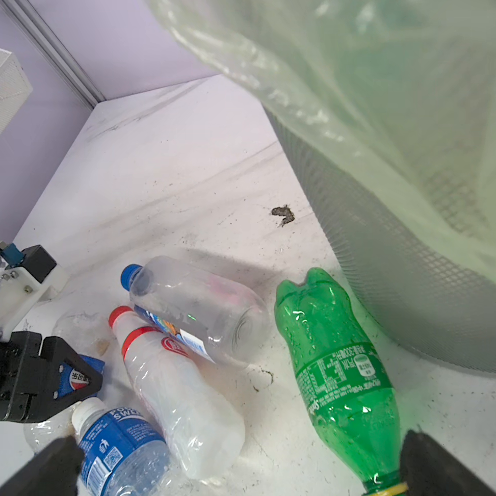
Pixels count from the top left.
1. How far across, left or right, is the bottle at (342, 380) from the jaws (centimeters)?
7 to the right
2. What distance separates the bottle at (342, 380) from the camera (centimeters)?
22
